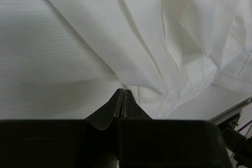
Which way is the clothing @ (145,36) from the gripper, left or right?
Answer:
right
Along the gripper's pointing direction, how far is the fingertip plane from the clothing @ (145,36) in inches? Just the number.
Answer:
2.8
